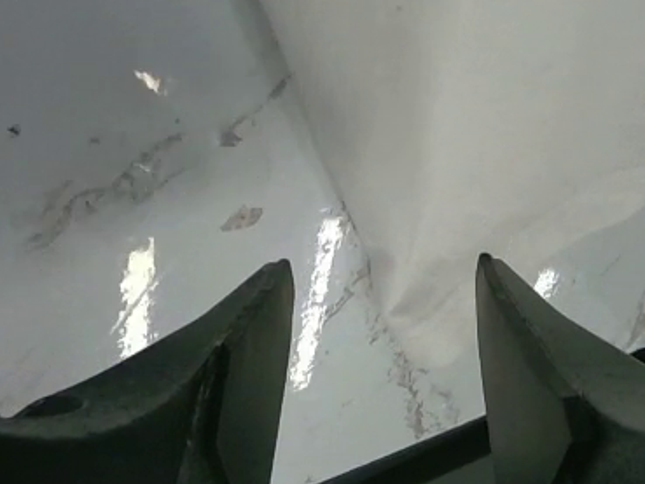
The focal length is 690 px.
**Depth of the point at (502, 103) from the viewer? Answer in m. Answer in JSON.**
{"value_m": 0.199}

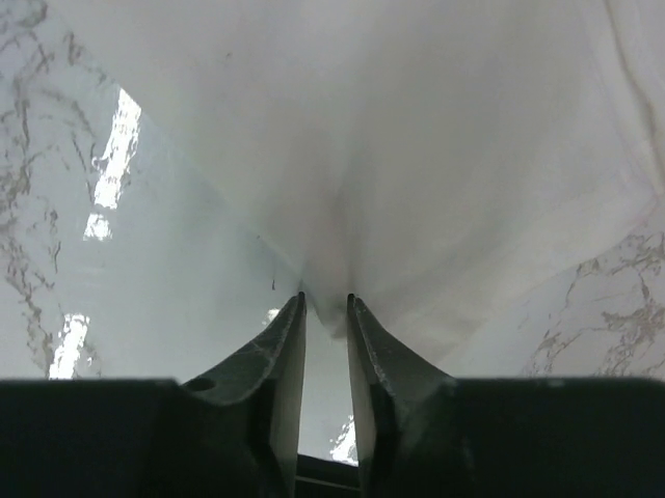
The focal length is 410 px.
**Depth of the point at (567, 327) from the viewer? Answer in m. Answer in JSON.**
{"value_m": 0.175}

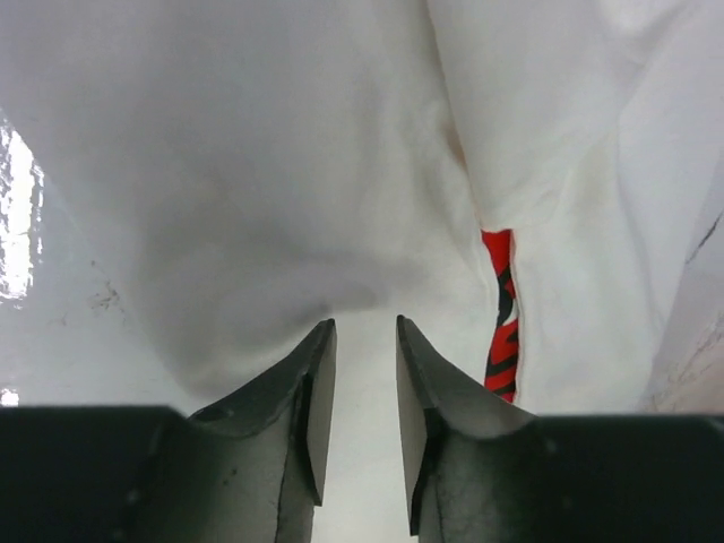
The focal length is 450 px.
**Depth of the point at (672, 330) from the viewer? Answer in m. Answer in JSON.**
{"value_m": 0.290}

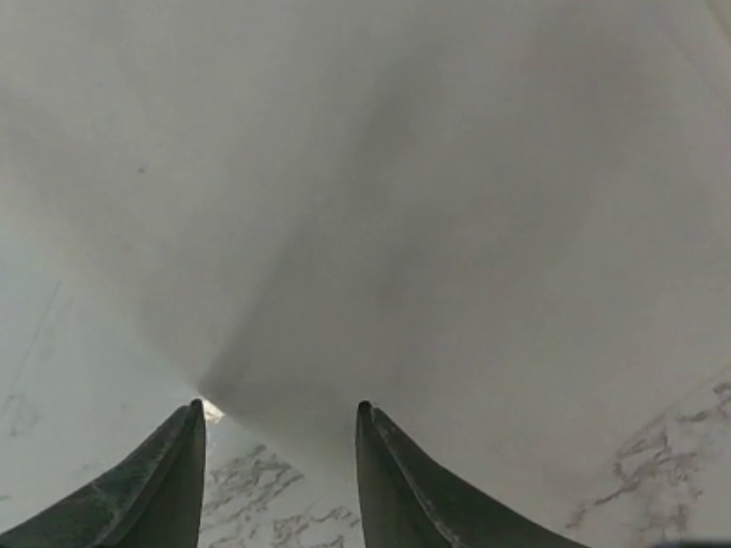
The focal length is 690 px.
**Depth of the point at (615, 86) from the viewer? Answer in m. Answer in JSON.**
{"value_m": 0.156}

